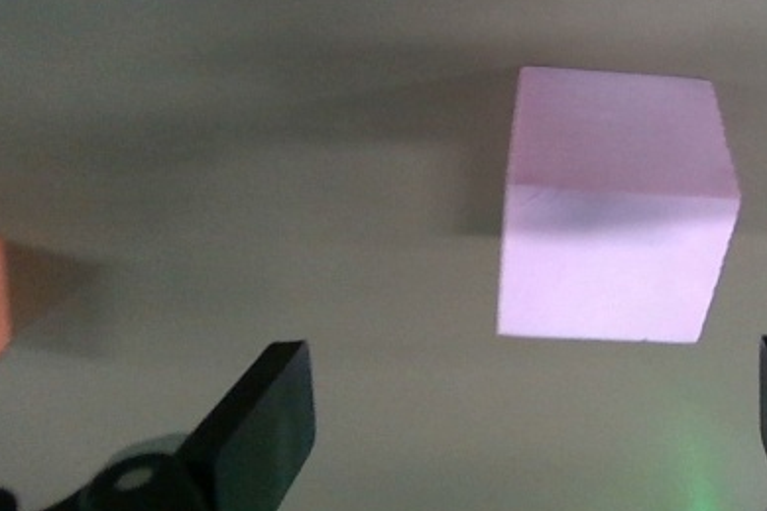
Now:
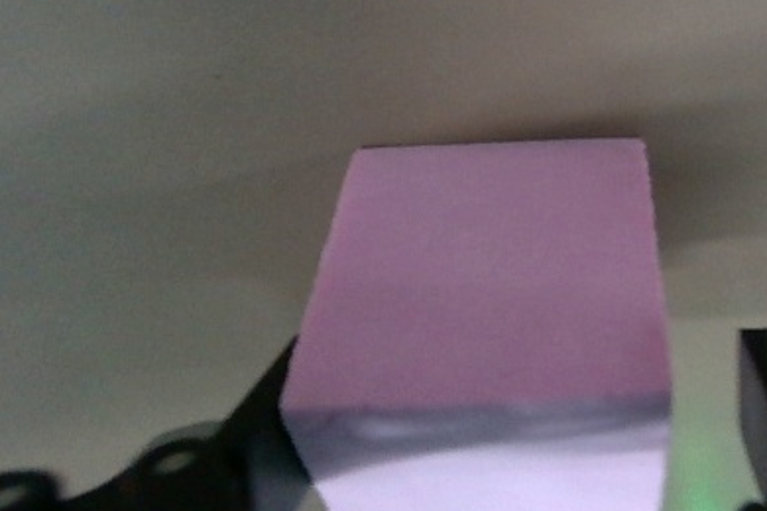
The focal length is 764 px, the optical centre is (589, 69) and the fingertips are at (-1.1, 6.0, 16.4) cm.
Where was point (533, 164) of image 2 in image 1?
[643, 88]
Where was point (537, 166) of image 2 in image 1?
[646, 89]
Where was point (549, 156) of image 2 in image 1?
[652, 86]
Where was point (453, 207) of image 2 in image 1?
[593, 103]
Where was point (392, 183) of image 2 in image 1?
[546, 89]
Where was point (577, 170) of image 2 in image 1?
[672, 95]
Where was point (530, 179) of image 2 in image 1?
[642, 95]
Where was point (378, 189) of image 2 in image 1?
[538, 91]
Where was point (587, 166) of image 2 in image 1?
[678, 94]
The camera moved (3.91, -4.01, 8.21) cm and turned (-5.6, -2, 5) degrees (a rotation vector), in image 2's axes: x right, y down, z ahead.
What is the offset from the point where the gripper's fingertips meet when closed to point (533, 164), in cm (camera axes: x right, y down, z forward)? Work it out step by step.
In image 1: (643, 88)
Lens distortion: small
Corrected for the turn = (643, 88) rotated by (5.6, 2, -5) degrees = (668, 7)
Parallax in y = 7 − 164 = -157 px
Pixels from centre = 7 − 69 = -62 px
Depth = (focal length × move down − pixels from centre × move ahead) ÷ parallax = (764 × (-4.01) − (-62) × 8.21) ÷ (-157) = (-3063.64 − (-509.02)) ÷ (-157) = -2554.62 ÷ (-157) = 16.3 cm
Right of the camera = (x − centre x) × depth ÷ focal length = (533 − 589) × 16.3 ÷ 764 = -1.2 cm
Down from the camera = (y − centre y) × depth ÷ focal length = (164 − 69) × 16.3 ÷ 764 = 2.0 cm
From the fingertips = (right, down, depth) − fingertips = (-1.2, 2.0, 16.3) − (-1.1, 6.0, 16.4) = (-0.1, -4.0, -0.1) cm
Would the fingertips close on that exact spot? no
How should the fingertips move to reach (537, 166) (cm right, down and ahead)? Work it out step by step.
In image 1: (646, 89)
Lens distortion: small
Corrected for the turn = (646, 89) rotated by (5.6, 2, -5) degrees = (671, 8)
Parallax in y = 8 − 166 = -158 px
Pixels from centre = 8 − 69 = -61 px
Depth = (focal length × move down − pixels from centre × move ahead) ÷ parallax = (764 × (-4.01) − (-61) × 8.21) ÷ (-158) = (-3063.64 − (-500.81)) ÷ (-158) = -2562.83 ÷ (-158) = 16.2 cm
Right of the camera = (x − centre x) × depth ÷ focal length = (537 − 589) × 16.2 ÷ 764 = -1.1 cm
Down from the camera = (y − centre y) × depth ÷ focal length = (166 − 69) × 16.2 ÷ 764 = 2.1 cm
From the fingertips = (right, down, depth) − fingertips = (-1.1, 2.1, 16.2) − (-1.1, 6.0, 16.4) = (0.0, -3.9, -0.2) cm
Would the fingertips close on that exact spot? no
